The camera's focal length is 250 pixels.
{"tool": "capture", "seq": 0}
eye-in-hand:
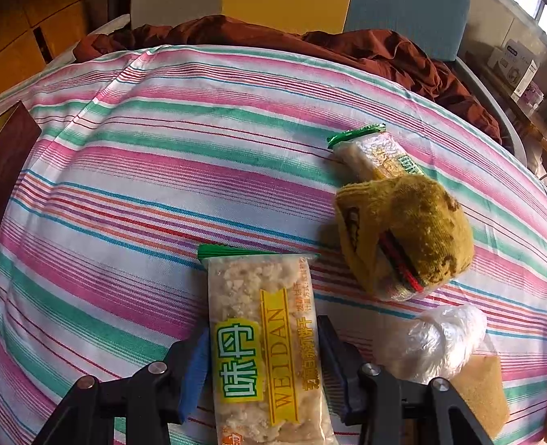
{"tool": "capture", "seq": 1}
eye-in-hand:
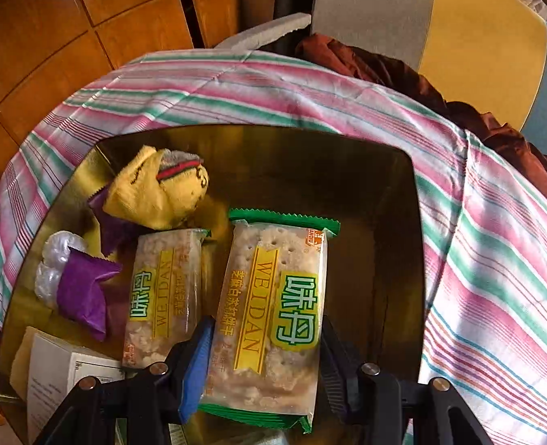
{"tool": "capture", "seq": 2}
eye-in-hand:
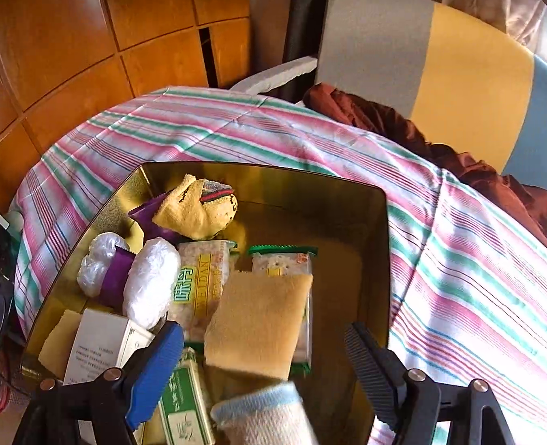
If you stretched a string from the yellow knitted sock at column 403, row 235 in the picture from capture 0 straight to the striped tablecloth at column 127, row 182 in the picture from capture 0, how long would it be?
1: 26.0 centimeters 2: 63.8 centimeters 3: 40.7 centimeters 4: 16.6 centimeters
4
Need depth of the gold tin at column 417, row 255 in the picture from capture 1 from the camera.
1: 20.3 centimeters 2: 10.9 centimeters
2
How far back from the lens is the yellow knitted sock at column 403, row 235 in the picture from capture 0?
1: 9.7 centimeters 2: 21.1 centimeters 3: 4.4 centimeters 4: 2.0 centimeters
1
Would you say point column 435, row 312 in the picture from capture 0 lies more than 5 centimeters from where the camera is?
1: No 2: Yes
2
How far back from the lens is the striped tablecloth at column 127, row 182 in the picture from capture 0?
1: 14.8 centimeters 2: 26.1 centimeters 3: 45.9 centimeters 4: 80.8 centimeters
1
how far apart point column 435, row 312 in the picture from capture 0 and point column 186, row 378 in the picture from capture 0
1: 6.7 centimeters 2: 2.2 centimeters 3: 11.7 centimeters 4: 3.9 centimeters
3
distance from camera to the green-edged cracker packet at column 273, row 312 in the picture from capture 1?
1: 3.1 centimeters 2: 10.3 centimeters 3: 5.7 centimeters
2
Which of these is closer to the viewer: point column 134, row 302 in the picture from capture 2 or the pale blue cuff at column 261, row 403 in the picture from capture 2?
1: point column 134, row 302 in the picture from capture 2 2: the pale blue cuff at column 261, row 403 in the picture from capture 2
2
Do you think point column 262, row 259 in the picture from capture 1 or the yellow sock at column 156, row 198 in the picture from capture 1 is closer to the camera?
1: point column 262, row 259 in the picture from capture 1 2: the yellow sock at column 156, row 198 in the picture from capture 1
1
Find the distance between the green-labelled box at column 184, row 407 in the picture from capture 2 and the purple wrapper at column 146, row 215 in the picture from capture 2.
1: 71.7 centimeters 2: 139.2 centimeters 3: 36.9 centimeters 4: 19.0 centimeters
4
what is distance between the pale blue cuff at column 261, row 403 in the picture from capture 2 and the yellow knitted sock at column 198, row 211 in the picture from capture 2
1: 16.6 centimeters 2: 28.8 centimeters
1
